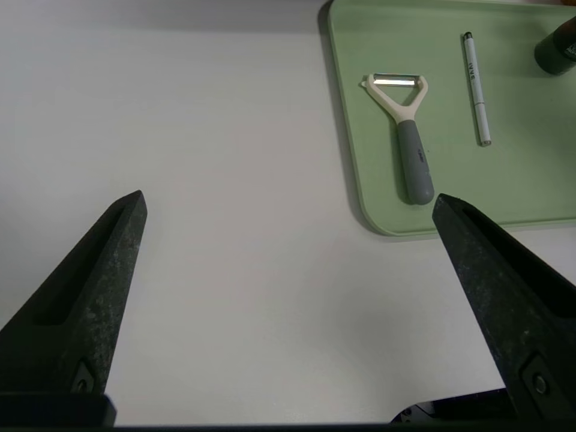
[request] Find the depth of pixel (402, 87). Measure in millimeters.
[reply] 415 mm or so.
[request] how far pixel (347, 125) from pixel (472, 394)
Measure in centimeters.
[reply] Estimated: 26.8 cm.
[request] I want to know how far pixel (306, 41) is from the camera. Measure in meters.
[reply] Pixel (306, 41) sits about 0.405 m away.
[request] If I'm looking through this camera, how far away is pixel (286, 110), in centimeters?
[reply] Around 37.6 cm.
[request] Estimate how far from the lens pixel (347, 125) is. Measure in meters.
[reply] Close to 0.383 m.
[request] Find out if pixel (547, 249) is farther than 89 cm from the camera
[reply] nope
